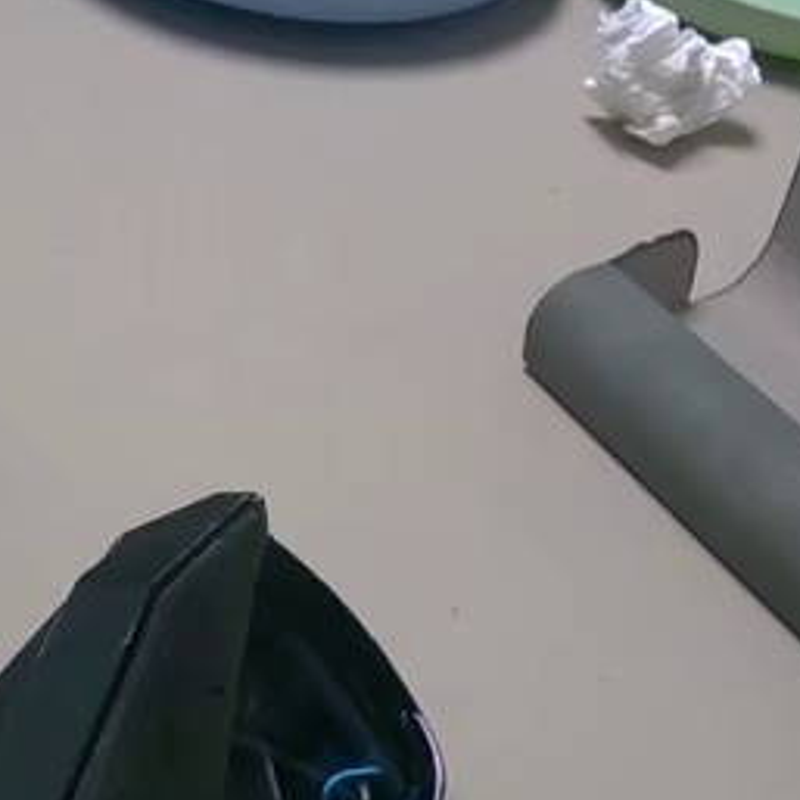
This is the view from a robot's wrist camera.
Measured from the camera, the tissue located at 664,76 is 14 inches away.
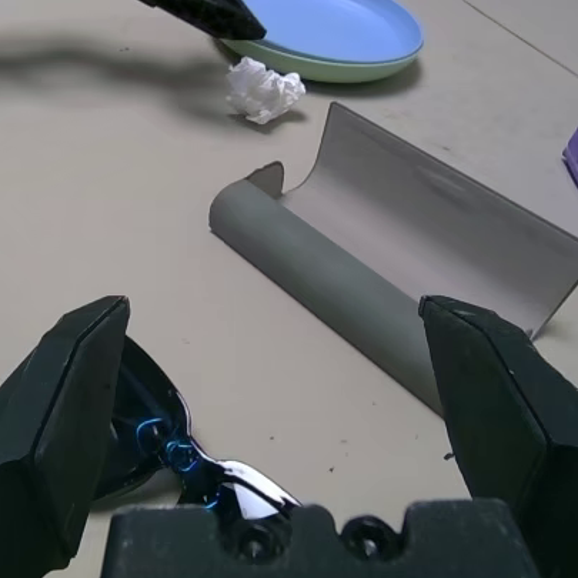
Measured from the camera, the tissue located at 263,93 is 15 inches away.
